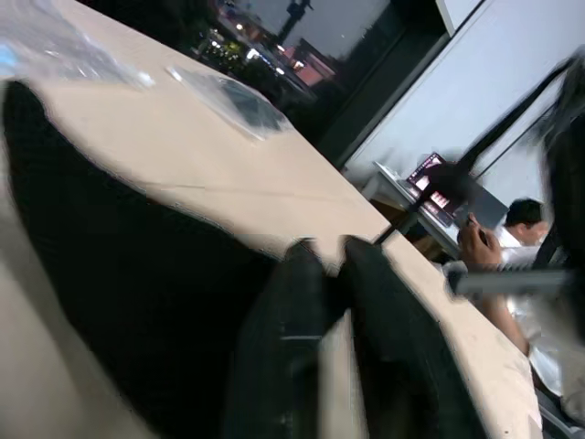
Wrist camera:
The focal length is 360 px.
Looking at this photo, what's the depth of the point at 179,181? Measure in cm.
30.5 centimeters.

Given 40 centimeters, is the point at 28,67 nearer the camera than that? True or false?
True.

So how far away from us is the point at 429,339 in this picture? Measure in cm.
6.4 centimeters.

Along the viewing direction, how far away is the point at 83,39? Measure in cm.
38.8 centimeters.

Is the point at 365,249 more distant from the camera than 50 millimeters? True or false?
True.

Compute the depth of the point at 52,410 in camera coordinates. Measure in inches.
4.9 inches.

